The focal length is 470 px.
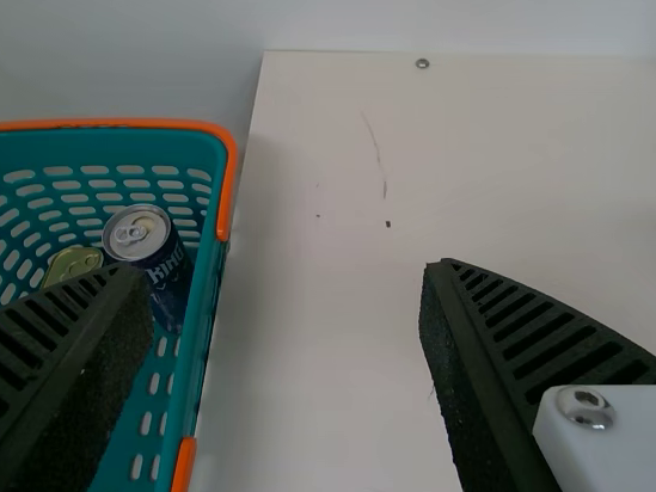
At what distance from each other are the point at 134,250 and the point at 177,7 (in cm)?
26.6

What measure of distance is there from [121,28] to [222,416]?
1.353ft

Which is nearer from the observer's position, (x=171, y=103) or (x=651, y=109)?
(x=651, y=109)

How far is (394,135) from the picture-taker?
435mm

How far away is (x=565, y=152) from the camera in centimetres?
42.4

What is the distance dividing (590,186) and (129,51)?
19.19 inches

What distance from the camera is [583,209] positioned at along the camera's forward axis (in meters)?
0.391

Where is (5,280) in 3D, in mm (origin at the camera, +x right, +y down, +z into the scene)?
(-310, 33, 438)

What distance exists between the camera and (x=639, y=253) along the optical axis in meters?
0.369

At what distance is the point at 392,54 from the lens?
495 millimetres

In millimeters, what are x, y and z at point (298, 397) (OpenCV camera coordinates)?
(-20, 101, 315)

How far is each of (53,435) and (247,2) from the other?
0.472 meters

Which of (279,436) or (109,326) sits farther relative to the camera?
(279,436)

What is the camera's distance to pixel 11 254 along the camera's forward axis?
17.59 inches

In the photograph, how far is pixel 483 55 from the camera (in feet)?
1.615

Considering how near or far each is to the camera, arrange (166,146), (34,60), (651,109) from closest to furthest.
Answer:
(166,146), (651,109), (34,60)

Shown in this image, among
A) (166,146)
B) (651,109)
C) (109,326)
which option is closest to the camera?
(109,326)

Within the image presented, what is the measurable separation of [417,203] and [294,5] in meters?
0.239

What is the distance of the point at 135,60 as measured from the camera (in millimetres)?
512

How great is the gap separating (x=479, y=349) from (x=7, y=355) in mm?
86

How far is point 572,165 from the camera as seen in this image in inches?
16.35

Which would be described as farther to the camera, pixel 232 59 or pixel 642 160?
pixel 232 59

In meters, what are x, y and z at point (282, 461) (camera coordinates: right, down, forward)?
(-0.029, 0.135, 0.295)
